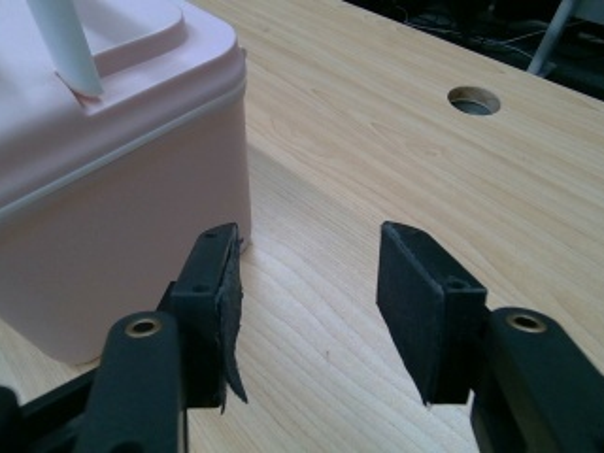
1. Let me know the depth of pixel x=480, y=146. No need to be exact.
approx. 36 centimetres
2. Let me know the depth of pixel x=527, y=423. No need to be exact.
approx. 5 centimetres
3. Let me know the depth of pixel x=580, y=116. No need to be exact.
approx. 40 centimetres
